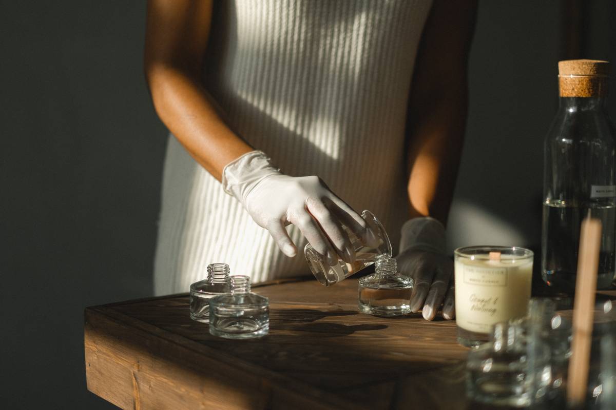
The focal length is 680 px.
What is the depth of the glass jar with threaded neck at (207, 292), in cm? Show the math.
Edge pixels: (228, 264), (190, 318)
True span: about 9.6 cm
Span in the image = sqrt((228 - 190)^2 + (318 - 264)^2) = 66 px
Depth = focal length * true span / span in the image = 680 * 9.6 / 66 = 98.9 cm
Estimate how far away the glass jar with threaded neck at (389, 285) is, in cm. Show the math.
Edge pixels: (385, 255), (385, 316)
True span: about 9.1 cm
Span in the image = 316 - 255 = 61 px
Depth = focal length * true span / span in the image = 680 * 9.1 / 61 = 101.4 cm
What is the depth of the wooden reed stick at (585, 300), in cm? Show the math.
Edge pixels: (591, 218), (575, 406)
True span: about 15.4 cm
Span in the image = sqrt((591 - 575)^2 + (406 - 218)^2) = 189 px
Depth = focal length * true span / span in the image = 680 * 15.4 / 189 = 55.4 cm
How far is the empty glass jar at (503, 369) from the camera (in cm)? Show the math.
Edge pixels: (515, 320), (515, 407)
True span: about 8.6 cm
Span in the image = 407 - 320 = 87 px
Depth = focal length * true span / span in the image = 680 * 8.6 / 87 = 67.2 cm
